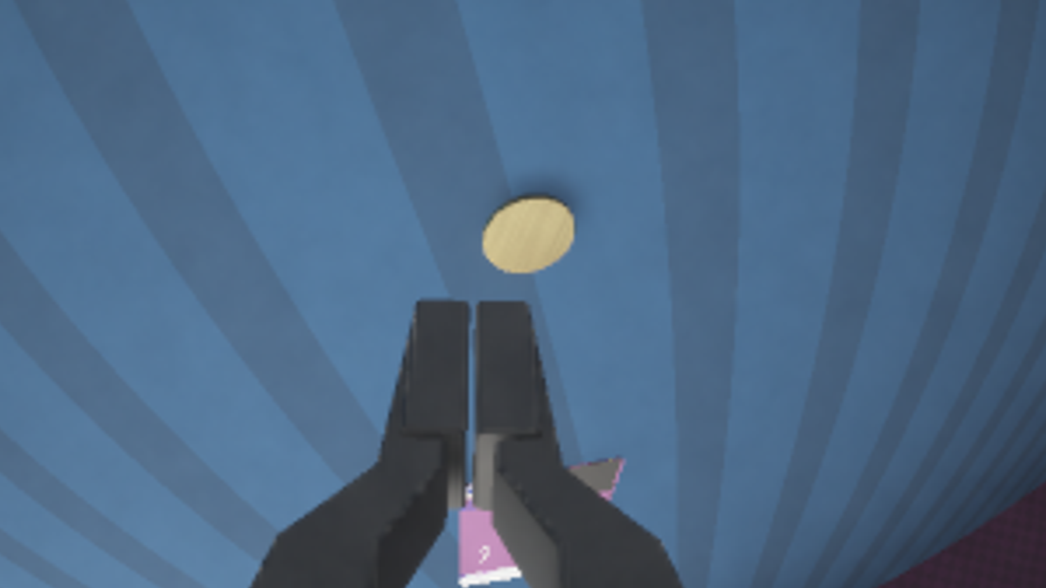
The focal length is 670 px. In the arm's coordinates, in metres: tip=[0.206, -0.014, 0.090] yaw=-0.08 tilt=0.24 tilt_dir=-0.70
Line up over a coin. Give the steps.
Coin: pixel (526, 232)
Spot straight below the gripper: (433, 188)
Error right in the picture ≈ 0.018 m
Error up in the picture ≈ -0.012 m
Picture right, in the arm's axes = (cos(yaw), sin(yaw)) = (cos(-0.08), sin(-0.08)) = (0.997, -0.080)
Picture up, in the arm's axes = (-sin(yaw), cos(yaw)) = (0.080, 0.997)
Move = error right × picture right + error up × picture up = 0.018 × (0.997, -0.080) + (-0.012) × (0.080, 0.997) = (0.017, -0.013) m
Goal = tip + move = (0.206, -0.014) + (0.017, -0.013) = (0.223, -0.027) m
Length of the move = √(0.017² + (-0.013)²) = 0.021 m
Lined up already (within 0.02 m)? 0.021 ≥ 0.02, so no
